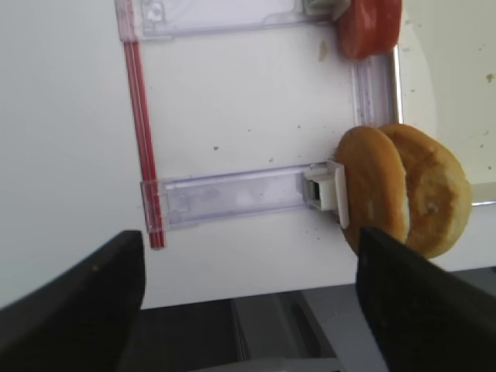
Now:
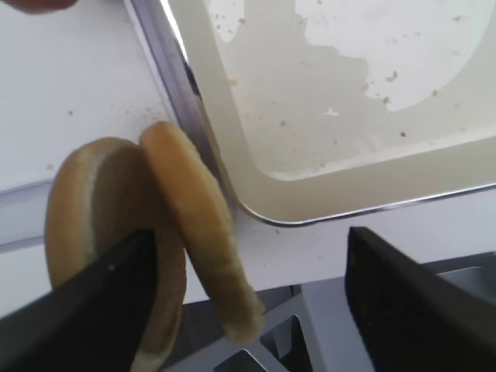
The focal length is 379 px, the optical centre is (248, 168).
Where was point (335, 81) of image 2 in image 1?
[456, 130]
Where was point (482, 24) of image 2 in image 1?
out of view
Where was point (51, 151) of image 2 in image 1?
[277, 149]
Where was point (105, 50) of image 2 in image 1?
[332, 94]
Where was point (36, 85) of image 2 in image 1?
[285, 107]
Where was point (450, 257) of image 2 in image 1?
out of view
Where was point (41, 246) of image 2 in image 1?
[239, 220]
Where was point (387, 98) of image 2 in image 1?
[482, 144]
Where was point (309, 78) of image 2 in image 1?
[443, 126]
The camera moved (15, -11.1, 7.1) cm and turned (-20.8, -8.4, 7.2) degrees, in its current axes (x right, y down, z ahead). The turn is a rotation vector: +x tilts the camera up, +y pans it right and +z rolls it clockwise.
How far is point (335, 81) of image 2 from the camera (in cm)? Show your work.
Same point in image 1: (456, 130)
Lens distortion: small
Corrected for the turn = (456, 130) rotated by (20.8, 8.4, -7.2) degrees = (553, -73)
Disparity in x = 553 - 335 = 218 px
Pixels from centre = 553 - 248 = 305 px
Depth = (focal length · move right - pixels from centre · move ahead) / disparity = (379 · 15 - 305 · 7.1) / 218 = (5685 - 2165.5) / 218 = 3519.5 / 218 = 16.1 cm
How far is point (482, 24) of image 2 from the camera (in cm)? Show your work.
Same point in image 1: out of view, so can't triangulate
Estimated depth ≈ 15.2 cm
